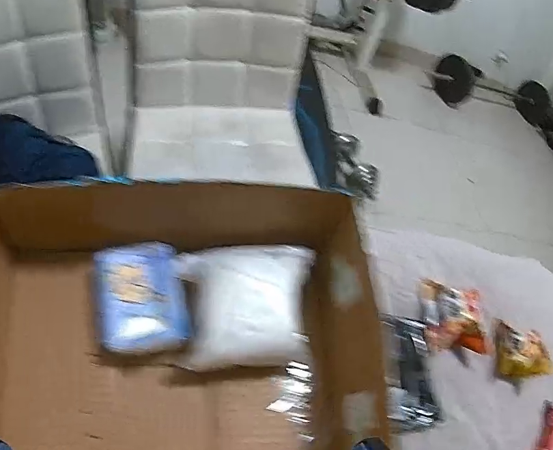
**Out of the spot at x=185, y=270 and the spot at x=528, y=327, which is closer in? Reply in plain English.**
Pretty sure it's the spot at x=185, y=270.

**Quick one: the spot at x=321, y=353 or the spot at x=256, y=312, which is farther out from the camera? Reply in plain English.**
The spot at x=321, y=353 lies farther out.

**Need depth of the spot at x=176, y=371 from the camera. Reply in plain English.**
It's 0.366 m away.

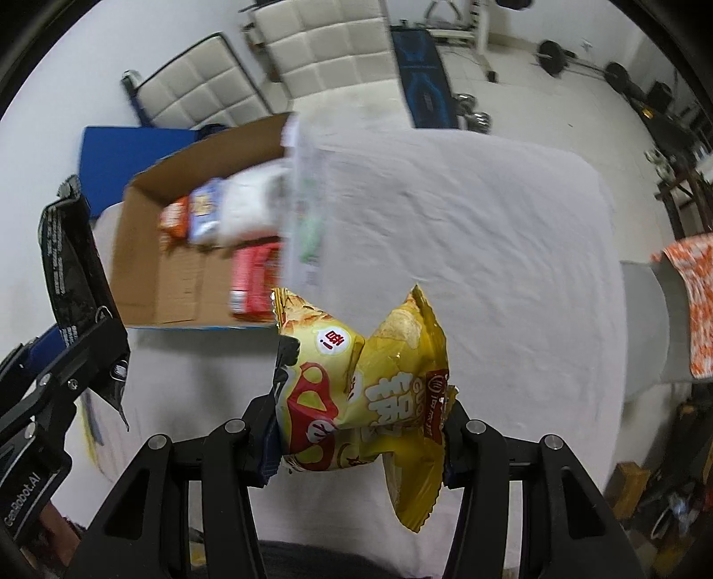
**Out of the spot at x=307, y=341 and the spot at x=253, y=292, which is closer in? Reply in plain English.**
Pretty sure it's the spot at x=307, y=341.

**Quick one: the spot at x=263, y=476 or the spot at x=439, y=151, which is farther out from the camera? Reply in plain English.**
The spot at x=439, y=151 lies farther out.

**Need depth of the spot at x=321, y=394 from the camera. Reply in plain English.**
It's 0.085 m away.

